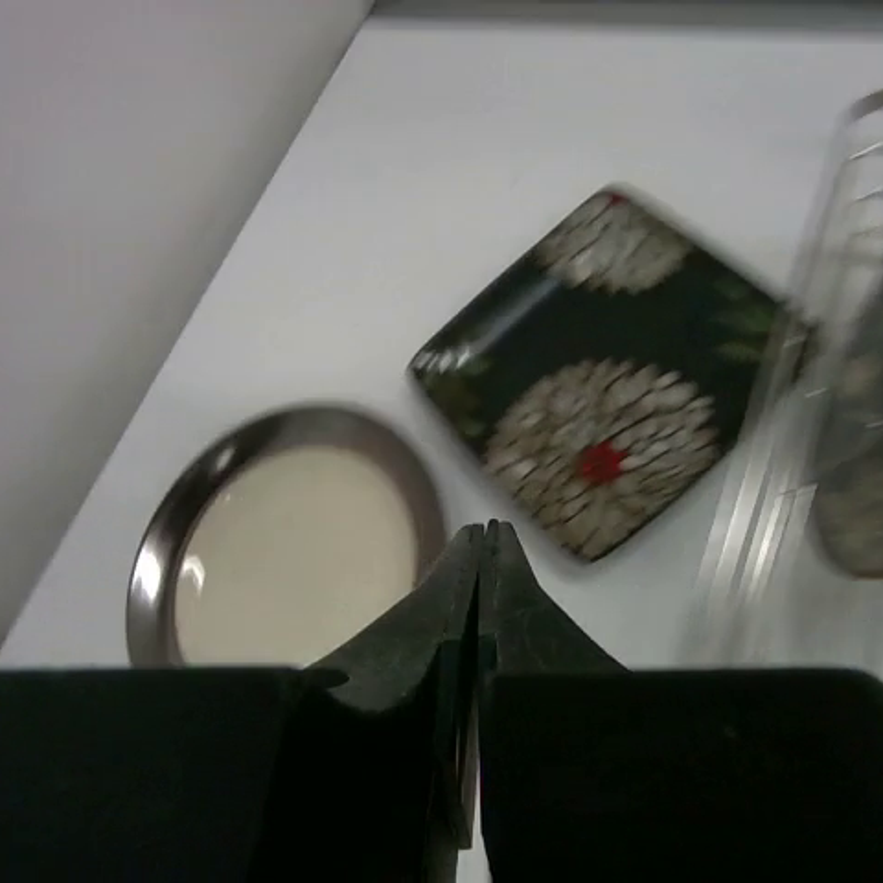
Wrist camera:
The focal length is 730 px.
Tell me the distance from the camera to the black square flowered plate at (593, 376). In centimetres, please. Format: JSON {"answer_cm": 45.1}
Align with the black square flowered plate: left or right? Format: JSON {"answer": "right"}
